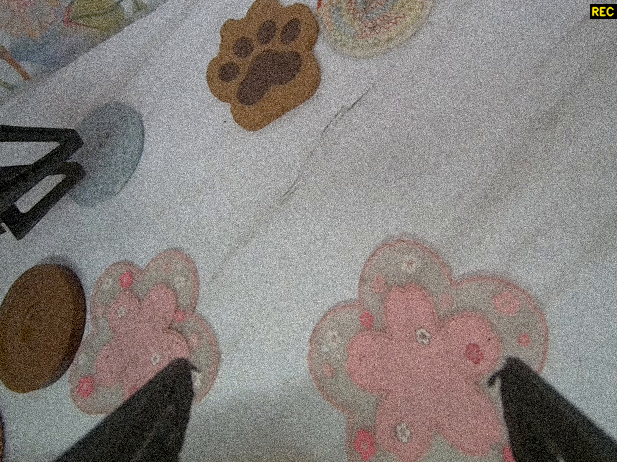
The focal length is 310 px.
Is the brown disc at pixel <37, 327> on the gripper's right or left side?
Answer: left
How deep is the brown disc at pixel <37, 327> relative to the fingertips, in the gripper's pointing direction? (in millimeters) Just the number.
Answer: 162
